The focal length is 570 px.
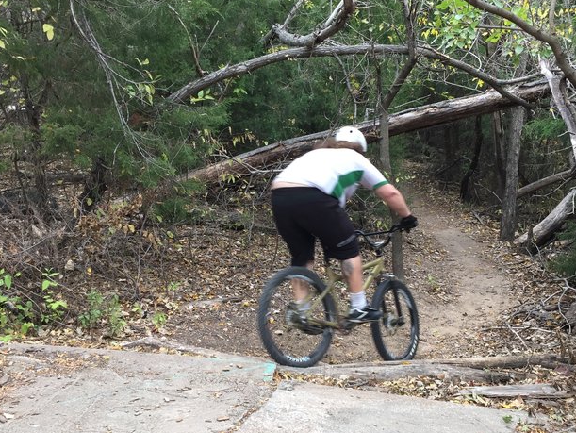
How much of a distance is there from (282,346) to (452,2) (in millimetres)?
3649

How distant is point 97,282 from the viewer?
24.0 ft

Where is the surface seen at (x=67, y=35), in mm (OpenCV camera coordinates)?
(-2682, -2201, 7101)

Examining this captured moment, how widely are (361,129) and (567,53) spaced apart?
3285mm

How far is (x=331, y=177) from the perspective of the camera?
4.50 m

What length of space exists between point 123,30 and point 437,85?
11282mm

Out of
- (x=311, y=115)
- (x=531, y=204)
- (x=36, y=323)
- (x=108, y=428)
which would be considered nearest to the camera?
(x=108, y=428)

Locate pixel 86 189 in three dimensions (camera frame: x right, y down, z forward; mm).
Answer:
(-2794, -376, 8024)

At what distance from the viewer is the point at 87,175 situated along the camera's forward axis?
8.02 metres

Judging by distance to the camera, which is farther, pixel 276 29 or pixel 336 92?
pixel 336 92

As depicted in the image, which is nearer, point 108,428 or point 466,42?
point 108,428

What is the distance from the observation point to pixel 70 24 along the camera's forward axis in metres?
7.06

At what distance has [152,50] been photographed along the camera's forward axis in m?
7.89

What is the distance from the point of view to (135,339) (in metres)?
6.14

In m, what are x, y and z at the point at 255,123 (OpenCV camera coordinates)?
(-0.60, -1.76, 10.83)

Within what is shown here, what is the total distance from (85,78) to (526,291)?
26.1ft

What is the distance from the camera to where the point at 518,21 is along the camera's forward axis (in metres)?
3.64

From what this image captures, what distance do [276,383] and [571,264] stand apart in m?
5.91

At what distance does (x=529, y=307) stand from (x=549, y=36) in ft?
18.3

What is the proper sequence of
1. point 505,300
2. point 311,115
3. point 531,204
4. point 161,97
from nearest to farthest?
point 161,97 < point 505,300 < point 311,115 < point 531,204

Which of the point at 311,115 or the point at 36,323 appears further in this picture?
the point at 311,115

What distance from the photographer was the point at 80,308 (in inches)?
255

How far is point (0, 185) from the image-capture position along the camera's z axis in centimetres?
812
